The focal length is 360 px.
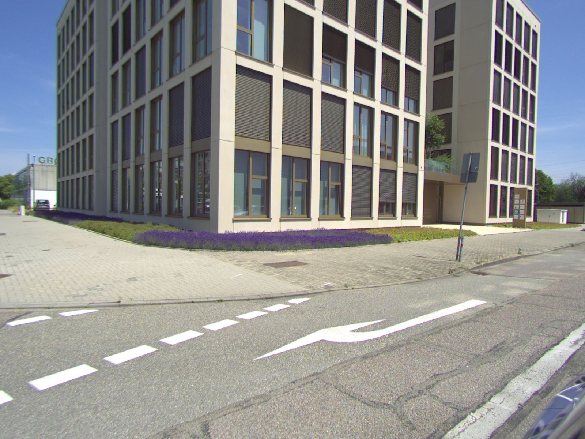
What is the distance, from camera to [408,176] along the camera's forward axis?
25.4 metres

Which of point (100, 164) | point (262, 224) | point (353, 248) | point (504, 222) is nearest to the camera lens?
point (353, 248)

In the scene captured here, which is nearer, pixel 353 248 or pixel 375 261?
pixel 375 261

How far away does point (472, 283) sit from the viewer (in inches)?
342

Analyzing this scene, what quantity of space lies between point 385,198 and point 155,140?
14.8 metres

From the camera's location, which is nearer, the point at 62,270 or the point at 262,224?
the point at 62,270

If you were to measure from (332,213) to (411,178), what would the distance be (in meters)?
7.96

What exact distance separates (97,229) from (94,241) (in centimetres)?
392

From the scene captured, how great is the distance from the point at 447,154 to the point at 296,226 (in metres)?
23.3

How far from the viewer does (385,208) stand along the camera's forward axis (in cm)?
2383

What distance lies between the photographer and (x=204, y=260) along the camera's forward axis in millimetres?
10082

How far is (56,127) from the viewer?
44.2 metres

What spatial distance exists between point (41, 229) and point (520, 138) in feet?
144

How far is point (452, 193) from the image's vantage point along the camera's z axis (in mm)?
37050

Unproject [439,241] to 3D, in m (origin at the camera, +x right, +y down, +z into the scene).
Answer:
(7.06, 1.04, 17.78)

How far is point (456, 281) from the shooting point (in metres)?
9.02

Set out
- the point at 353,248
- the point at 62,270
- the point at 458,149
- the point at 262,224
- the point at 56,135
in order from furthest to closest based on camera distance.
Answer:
the point at 56,135, the point at 458,149, the point at 262,224, the point at 353,248, the point at 62,270

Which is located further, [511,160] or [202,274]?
[511,160]

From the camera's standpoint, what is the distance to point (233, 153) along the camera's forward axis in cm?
1566

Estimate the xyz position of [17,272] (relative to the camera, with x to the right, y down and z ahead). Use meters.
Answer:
(-6.17, 1.14, 7.88)

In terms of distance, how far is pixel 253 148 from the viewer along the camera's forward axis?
16.4 m

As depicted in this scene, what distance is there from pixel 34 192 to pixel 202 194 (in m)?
57.3

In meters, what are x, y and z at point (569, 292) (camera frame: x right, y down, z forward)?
(5.53, 1.41, 7.54)
